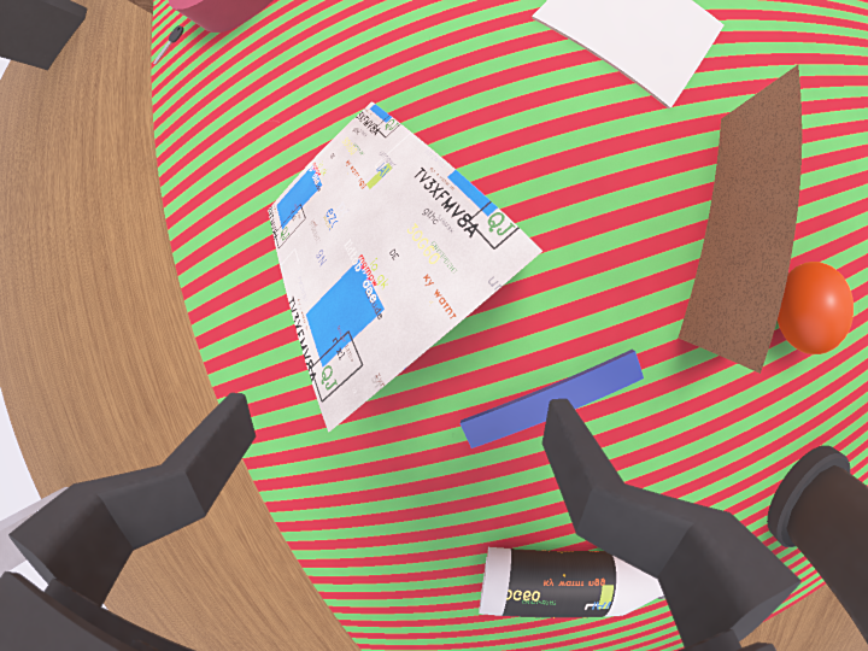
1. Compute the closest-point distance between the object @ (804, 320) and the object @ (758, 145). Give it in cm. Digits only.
1.9
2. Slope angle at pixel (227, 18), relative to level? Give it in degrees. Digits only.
90
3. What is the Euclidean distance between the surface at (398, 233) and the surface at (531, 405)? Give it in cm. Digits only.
12.5
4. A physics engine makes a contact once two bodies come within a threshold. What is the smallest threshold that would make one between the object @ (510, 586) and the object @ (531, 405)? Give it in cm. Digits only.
7.4
